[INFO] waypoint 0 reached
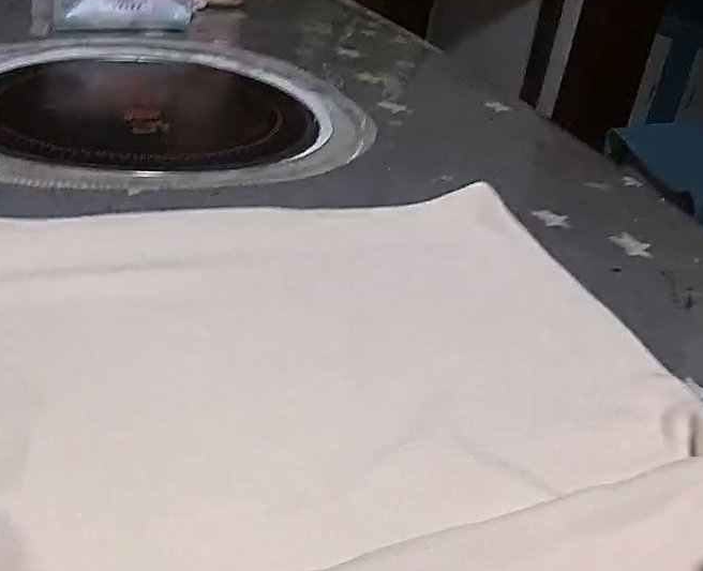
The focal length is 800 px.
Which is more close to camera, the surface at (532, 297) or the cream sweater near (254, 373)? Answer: The cream sweater near (254, 373).
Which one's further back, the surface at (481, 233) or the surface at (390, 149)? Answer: The surface at (390, 149).
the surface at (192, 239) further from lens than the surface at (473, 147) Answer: No.
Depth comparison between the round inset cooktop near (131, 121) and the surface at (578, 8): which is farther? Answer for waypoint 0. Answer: The surface at (578, 8).
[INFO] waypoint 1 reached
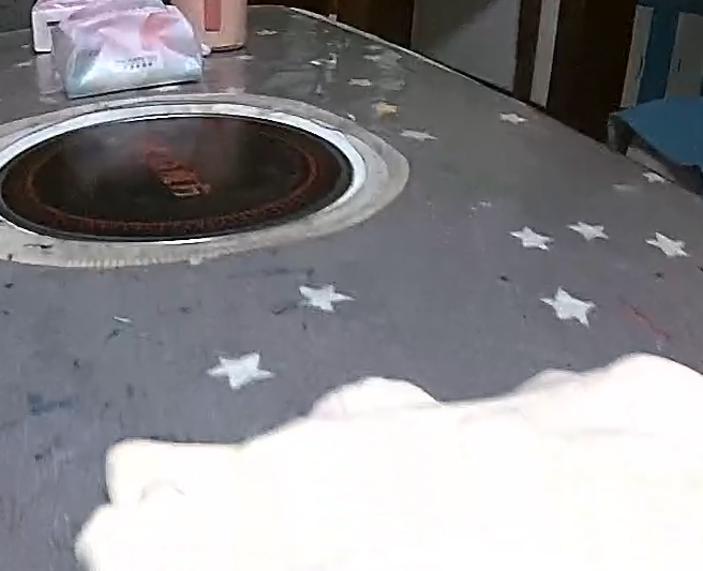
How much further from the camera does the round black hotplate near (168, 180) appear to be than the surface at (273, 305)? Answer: 5.5 in.
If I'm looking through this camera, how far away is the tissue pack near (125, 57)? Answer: 25.5 in.
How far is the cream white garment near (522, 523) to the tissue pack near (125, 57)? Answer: 21.9 in.
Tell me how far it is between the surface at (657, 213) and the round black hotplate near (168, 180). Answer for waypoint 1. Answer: 12.5 in.
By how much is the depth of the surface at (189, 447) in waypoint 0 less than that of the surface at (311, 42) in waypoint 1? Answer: 25.8 in.
